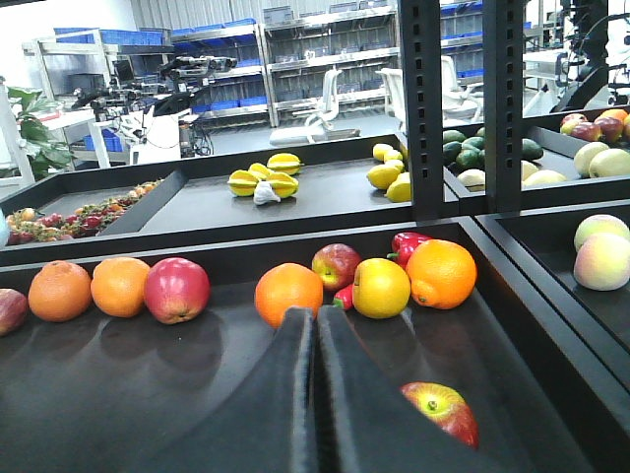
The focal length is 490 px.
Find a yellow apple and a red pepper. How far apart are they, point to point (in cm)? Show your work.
Yellow apple: at (381, 286), depth ≈ 63.7 cm
Red pepper: at (406, 241), depth ≈ 75.6 cm
Offset across the image ≈ 7.6 cm
Depth offset = 75.6 − 63.7 = 11.9 cm
Straight-line distance = √(offset across the image² + depth offset²) = √(7.6² + 11.9²) = 14.1 cm
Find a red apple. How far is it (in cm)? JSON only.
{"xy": [445, 410], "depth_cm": 39.2}
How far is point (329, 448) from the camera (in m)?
0.080
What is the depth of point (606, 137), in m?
1.352
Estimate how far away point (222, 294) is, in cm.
81.3
